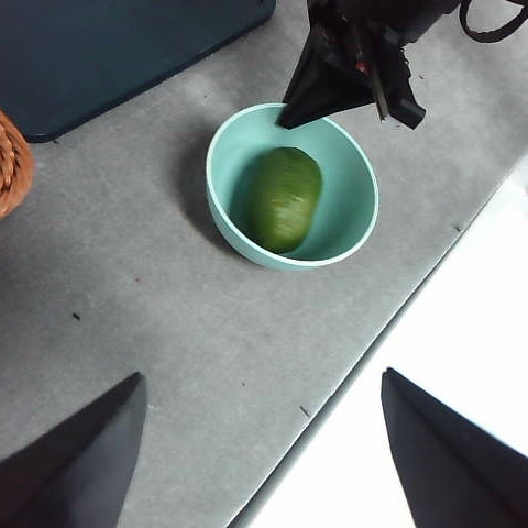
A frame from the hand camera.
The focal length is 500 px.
Q: Determine if the end effector, advanced 140 mm along its pointing direction, would still be short of the bowl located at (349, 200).
(A) Yes (B) No
A: A
Q: In the direction the fingers point, how far is the avocado ahead of the jaws?
(A) 116 mm (B) 233 mm
A: B
Q: Find the gripper displacement, left-right and up-down in the camera view, that aligns it with the avocado.
A: right by 12 mm, then up by 2 mm
